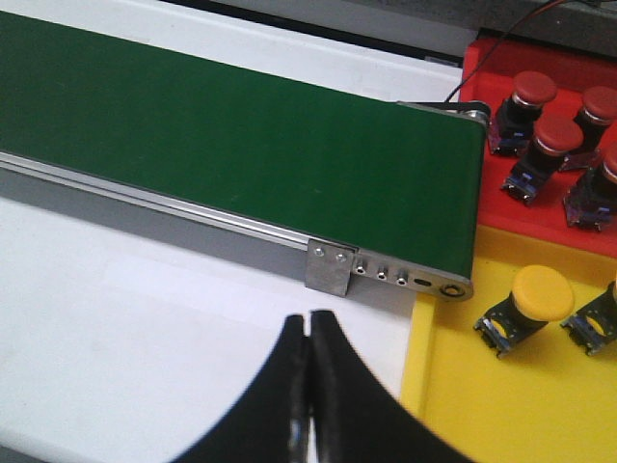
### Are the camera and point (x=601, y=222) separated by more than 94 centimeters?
no

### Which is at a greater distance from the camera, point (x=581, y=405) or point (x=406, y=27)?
point (x=406, y=27)

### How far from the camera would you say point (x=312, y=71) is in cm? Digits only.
52.9

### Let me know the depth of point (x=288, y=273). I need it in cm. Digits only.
38.6

